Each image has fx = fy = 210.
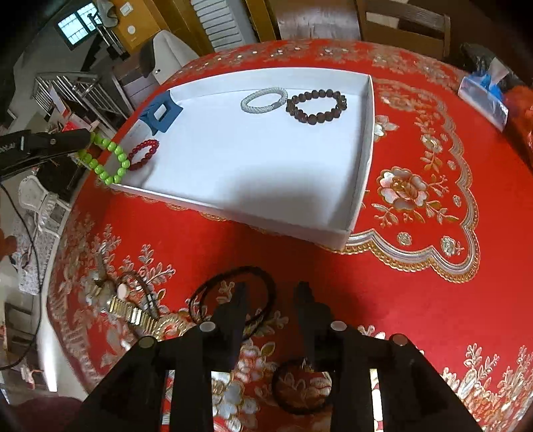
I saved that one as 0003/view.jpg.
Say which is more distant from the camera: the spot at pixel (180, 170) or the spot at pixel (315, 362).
The spot at pixel (180, 170).
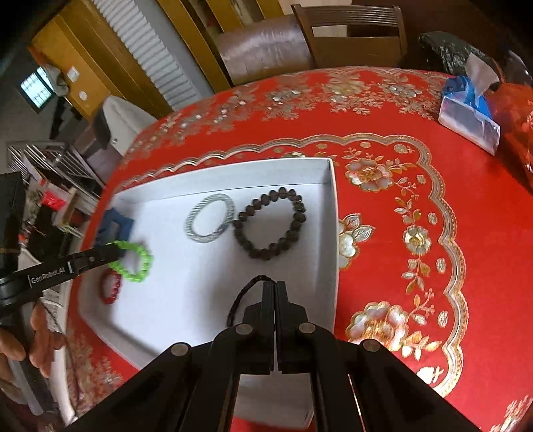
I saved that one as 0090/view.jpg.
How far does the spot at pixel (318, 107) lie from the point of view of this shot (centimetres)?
25.5 cm.
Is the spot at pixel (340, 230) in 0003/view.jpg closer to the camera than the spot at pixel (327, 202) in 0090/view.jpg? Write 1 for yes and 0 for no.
1
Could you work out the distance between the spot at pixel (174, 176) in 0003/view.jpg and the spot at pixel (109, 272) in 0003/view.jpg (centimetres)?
14.0 cm.
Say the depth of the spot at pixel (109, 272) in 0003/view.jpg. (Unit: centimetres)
18.7 cm.
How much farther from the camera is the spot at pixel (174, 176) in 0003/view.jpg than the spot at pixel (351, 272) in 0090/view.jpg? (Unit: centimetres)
5.6 cm.
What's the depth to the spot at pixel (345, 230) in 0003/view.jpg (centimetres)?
10.7 cm.
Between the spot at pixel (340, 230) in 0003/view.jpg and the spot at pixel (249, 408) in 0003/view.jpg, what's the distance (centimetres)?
13.8 cm.
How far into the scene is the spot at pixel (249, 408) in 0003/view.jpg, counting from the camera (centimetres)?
10.9 cm.
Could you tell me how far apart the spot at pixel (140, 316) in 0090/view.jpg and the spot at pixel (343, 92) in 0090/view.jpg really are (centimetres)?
43.3 cm.
